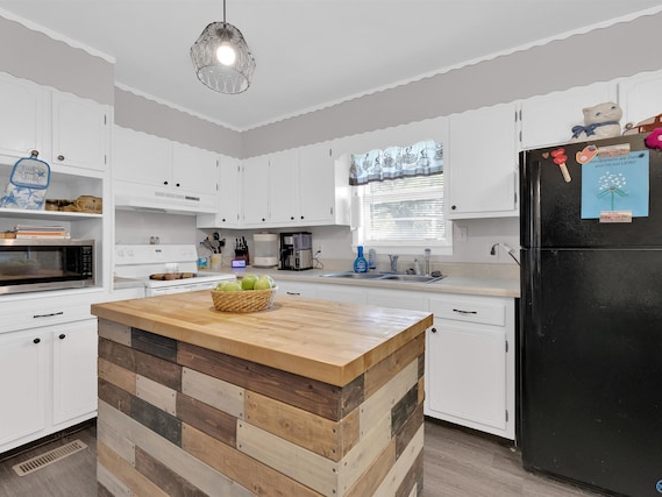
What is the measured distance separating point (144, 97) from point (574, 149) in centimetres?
340

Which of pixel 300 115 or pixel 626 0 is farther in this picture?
pixel 300 115

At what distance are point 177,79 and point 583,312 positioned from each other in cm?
331

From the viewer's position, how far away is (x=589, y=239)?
64.9 inches

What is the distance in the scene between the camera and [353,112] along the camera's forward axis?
329 cm

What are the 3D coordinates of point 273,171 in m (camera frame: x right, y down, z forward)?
(-0.60, -0.81, 3.65)

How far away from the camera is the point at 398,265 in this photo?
10.2ft

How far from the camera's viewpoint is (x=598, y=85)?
2.11 meters

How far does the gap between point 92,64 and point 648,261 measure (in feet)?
11.3

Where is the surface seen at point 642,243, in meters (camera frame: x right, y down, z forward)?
(1.38, -0.02, 1.54)

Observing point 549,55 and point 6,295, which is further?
point 549,55

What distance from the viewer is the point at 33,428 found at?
203cm

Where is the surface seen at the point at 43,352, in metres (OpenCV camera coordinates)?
(-1.70, 0.61, 2.07)

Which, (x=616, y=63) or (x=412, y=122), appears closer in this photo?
(x=616, y=63)

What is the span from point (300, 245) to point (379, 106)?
1.50 meters

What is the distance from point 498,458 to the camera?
2000 mm

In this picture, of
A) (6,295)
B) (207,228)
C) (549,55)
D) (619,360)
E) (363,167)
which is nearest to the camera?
(619,360)

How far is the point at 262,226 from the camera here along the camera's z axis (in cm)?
374

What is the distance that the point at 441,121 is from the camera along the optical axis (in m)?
2.64

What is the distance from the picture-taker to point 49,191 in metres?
2.49

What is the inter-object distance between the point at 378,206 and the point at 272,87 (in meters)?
1.45

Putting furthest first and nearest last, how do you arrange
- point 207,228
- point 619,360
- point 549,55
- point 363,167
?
point 207,228, point 363,167, point 549,55, point 619,360

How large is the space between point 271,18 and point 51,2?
1256 millimetres
